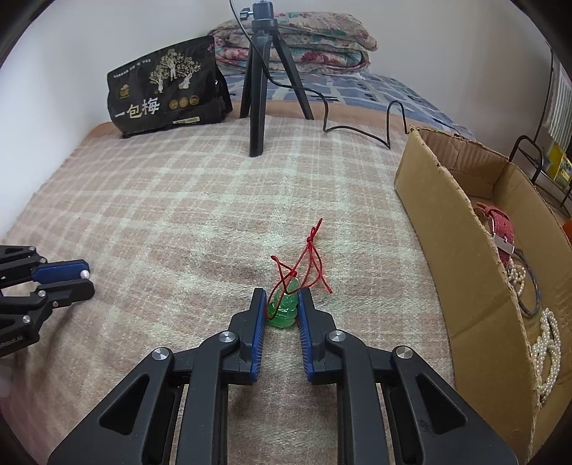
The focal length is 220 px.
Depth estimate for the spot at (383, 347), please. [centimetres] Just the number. 9.8
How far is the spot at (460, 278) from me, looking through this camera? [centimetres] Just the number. 8.9
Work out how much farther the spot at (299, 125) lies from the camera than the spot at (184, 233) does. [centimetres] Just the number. 12.3
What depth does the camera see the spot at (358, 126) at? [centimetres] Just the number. 28.1
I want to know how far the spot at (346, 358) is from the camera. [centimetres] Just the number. 6.5
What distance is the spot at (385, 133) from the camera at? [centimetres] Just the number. 27.1
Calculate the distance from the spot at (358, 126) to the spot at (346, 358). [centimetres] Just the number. 31.2
